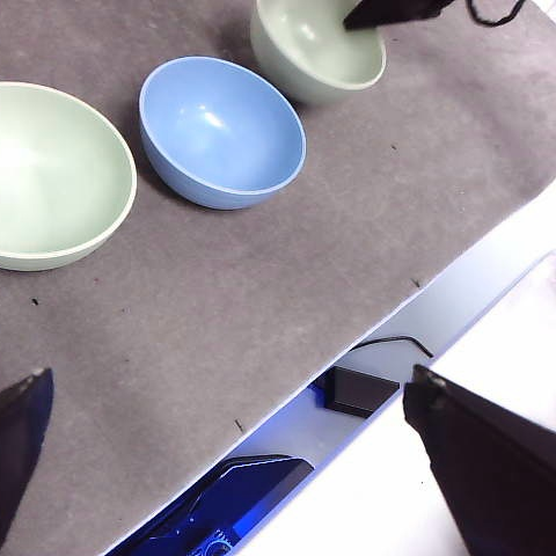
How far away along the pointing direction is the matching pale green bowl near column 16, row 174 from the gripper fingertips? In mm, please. 278 mm
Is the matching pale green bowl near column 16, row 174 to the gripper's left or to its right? left
